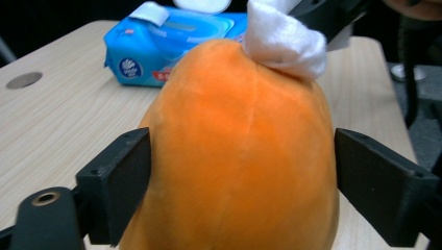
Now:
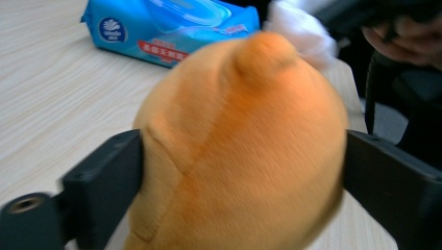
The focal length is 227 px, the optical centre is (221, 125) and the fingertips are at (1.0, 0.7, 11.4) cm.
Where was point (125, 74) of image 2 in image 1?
[147, 103]
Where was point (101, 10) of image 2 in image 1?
[118, 54]
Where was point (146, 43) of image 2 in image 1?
[159, 72]
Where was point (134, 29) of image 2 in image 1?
[147, 63]
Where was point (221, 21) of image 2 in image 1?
[224, 34]
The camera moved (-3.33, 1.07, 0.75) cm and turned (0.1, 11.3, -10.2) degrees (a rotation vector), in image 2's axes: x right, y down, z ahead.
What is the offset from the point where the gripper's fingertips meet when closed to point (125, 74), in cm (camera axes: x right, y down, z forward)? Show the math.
In image 1: (147, 103)
Lens distortion: small
With the camera's turn undone = (147, 103) rotated by (-0.1, -11.3, 10.2) degrees = (99, 83)
Parallax in x = 99 − 125 = -26 px
Pixels from centre = 99 − 221 = -122 px
Depth = (focal length × move right − pixels from centre × move ahead) ÷ parallax = (227 × (-3.33) − (-122) × 0.75) ÷ (-26) = (-755.91 − (-91.5)) ÷ (-26) = -664.41 ÷ (-26) = 25.6 cm
Right of the camera = (x − centre x) × depth ÷ focal length = (125 − 221) × 25.6 ÷ 227 = -10.8 cm
Down from the camera = (y − centre y) × depth ÷ focal length = (74 − 125) × 25.6 ÷ 227 = -5.8 cm
From the fingertips = (right, down, depth) − fingertips = (-10.8, -5.8, 25.6) − (1.0, 0.7, 11.4) = (-11.8, -6.5, 14.2) cm
Between the fingers? no
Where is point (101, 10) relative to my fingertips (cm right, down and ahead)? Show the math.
In image 1: (118, 54)
Lens distortion: small
With the camera's turn undone = (118, 54) rotated by (-0.1, -11.3, 10.2) degrees = (75, 23)
Parallax in x = 75 − 101 = -26 px
Pixels from centre = 75 − 221 = -146 px
Depth = (focal length × move right − pixels from centre × move ahead) ÷ parallax = (227 × (-3.33) − (-146) × 0.75) ÷ (-26) = (-755.91 − (-109.5)) ÷ (-26) = -646.41 ÷ (-26) = 24.9 cm
Right of the camera = (x − centre x) × depth ÷ focal length = (101 − 221) × 24.9 ÷ 227 = -13.2 cm
Down from the camera = (y − centre y) × depth ÷ focal length = (10 − 125) × 24.9 ÷ 227 = -12.6 cm
From the fingertips = (right, down, depth) − fingertips = (-13.2, -12.6, 24.9) − (1.0, 0.7, 11.4) = (-14.2, -13.3, 13.5) cm
Between the fingers? no
